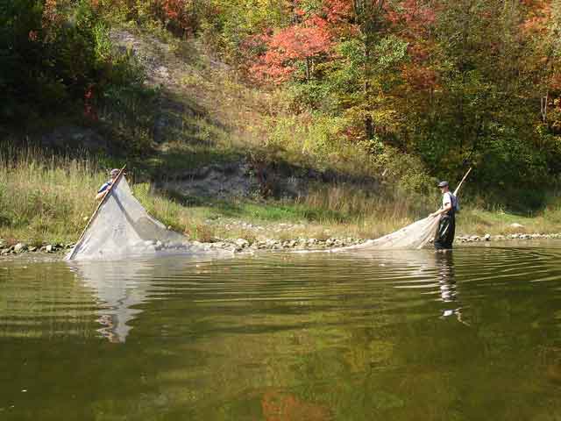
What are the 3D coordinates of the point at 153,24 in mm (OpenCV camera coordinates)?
(-6364, -9315, 31125)

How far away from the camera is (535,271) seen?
8.56 meters

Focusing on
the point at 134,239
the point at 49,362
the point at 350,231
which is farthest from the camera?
the point at 350,231

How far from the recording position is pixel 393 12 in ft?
78.9

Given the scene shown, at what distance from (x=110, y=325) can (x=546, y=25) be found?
3076 cm

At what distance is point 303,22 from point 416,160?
25.2 ft

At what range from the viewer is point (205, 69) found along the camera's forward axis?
29.9 metres

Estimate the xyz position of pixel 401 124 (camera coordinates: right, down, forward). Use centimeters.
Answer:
(520, -368, 2670)

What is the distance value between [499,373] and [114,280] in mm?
5691

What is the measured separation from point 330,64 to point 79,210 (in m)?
13.2

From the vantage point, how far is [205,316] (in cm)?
503

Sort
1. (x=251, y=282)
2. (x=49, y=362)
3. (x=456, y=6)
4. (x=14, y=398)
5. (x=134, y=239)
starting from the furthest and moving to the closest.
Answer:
(x=456, y=6) > (x=134, y=239) > (x=251, y=282) > (x=49, y=362) > (x=14, y=398)

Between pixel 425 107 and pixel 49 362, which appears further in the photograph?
pixel 425 107

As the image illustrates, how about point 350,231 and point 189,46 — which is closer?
point 350,231

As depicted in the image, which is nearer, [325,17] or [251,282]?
[251,282]

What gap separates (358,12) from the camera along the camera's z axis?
23500 millimetres

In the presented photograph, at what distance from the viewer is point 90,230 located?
1125cm

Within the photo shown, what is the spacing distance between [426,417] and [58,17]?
2381 cm

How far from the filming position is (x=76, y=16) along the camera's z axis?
2227cm

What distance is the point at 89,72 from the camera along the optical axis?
22.4 m

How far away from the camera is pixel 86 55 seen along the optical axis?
2166 cm

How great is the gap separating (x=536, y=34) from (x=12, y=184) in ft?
83.5

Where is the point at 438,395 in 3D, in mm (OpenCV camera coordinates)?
(735, 857, 2879)
